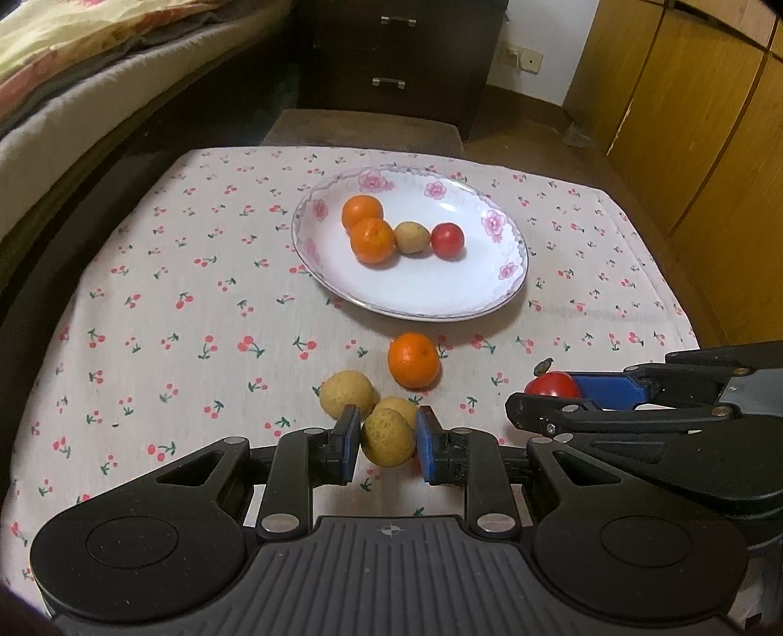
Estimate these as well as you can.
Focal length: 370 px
Sorting the dark drawer chest and the yellow-brown round fruit near (x=387, y=437) by pixel row counted from the top, largest first, which ends up first in the list: the yellow-brown round fruit near (x=387, y=437) or the dark drawer chest?

the yellow-brown round fruit

If someone wrongly assumed the yellow-brown round fruit near (x=387, y=437) and the dark drawer chest were equally far from the camera, would they underestimate or overestimate how big the dark drawer chest is compared with the yellow-brown round fruit near (x=387, y=437)?

underestimate

If someone denied that the yellow-brown round fruit near (x=387, y=437) is farther from the camera than the red fruit near (x=447, y=239), would they be right or wrong?

right

